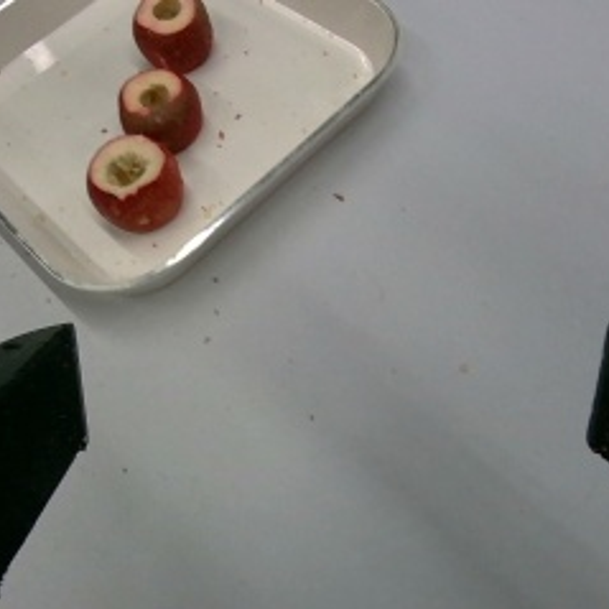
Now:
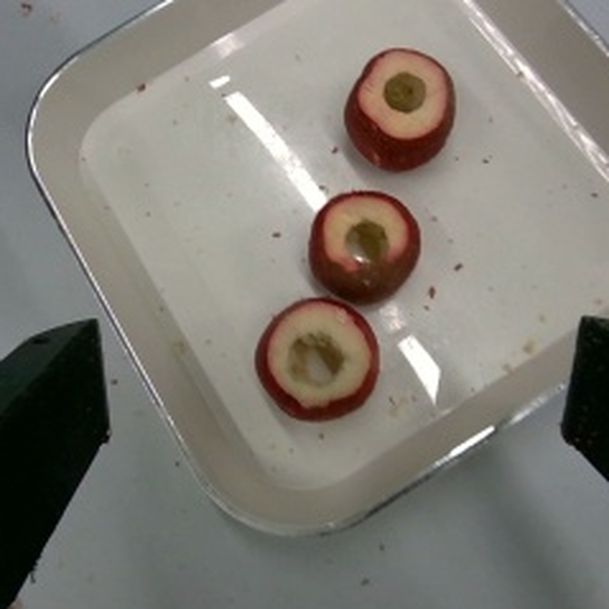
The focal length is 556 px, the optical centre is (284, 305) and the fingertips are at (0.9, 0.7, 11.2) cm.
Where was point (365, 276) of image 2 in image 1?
[156, 115]
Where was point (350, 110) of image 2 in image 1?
[134, 30]
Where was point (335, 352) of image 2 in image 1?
[139, 161]
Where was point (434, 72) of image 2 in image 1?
out of view
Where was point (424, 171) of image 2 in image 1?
[203, 69]
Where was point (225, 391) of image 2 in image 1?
[77, 236]
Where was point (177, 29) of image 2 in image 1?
[17, 28]
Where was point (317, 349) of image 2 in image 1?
[129, 167]
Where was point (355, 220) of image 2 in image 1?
[145, 87]
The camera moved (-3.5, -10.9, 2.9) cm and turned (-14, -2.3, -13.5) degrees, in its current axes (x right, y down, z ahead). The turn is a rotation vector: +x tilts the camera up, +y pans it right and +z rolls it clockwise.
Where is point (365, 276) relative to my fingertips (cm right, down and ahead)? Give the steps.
In image 1: (156, 115)
Lens distortion: small
With the camera's turn undone = (156, 115) rotated by (14, 2.3, 13.5) degrees = (235, -78)
Parallax in y = -78 − 276 = -354 px
Pixels from centre = -78 − 305 = -383 px
Depth = (focal length × move down − pixels from centre × move ahead) / parallax = (556 × (-10.9) − (-383) × 2.9) / (-354) = (-6060.4 − (-1110.7)) / (-354) = -4949.7 / (-354) = 14.0 cm
Right of the camera = (x − centre x) × depth / focal length = (365 − 284) × 14.0 / 556 = 2.0 cm
Down from the camera = (y − centre y) × depth / focal length = (276 − 305) × 14.0 / 556 = -0.7 cm
Offset = (right, down, depth) − fingertips = (2.0, -0.7, 14.0) − (0.9, 0.7, 11.2) = (1.1, -1.4, 2.8) cm
Would the fingertips close on that exact spot? no
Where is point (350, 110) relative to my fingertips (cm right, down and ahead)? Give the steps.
In image 1: (134, 30)
Lens distortion: small
With the camera's turn undone = (134, 30) rotated by (14, 2.3, 13.5) degrees = (230, -194)
Parallax in y = -194 − 110 = -304 px
Pixels from centre = -194 − 305 = -499 px
Depth = (focal length × move down − pixels from centre × move ahead) / parallax = (556 × (-10.9) − (-499) × 2.9) / (-304) = (-6060.4 − (-1447.1)) / (-304) = -4613.3 / (-304) = 15.2 cm
Right of the camera = (x − centre x) × depth / focal length = (350 − 284) × 15.2 / 556 = 1.8 cm
Down from the camera = (y − centre y) × depth / focal length = (110 − 305) × 15.2 / 556 = -5.3 cm
Offset = (right, down, depth) − fingertips = (1.8, -5.3, 15.2) − (0.9, 0.7, 11.2) = (0.9, -6.0, 4.0) cm
Would the fingertips close on that exact spot? no
